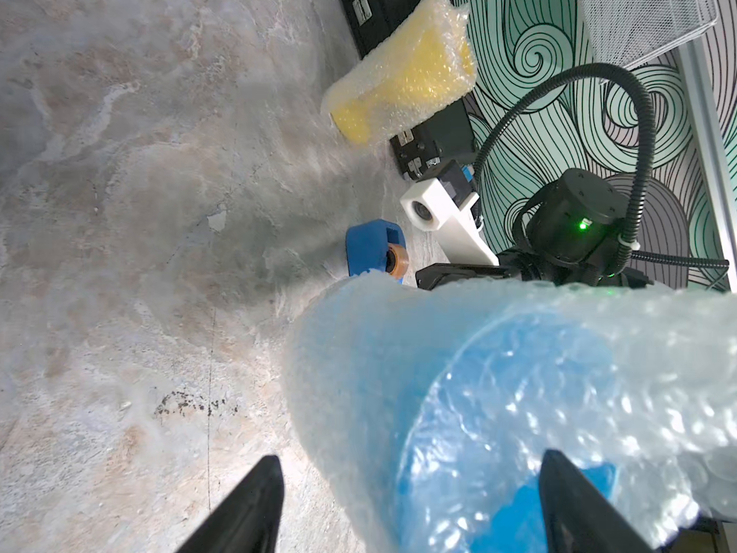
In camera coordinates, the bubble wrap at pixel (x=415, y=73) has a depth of 367mm.
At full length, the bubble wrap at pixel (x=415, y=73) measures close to 179mm.
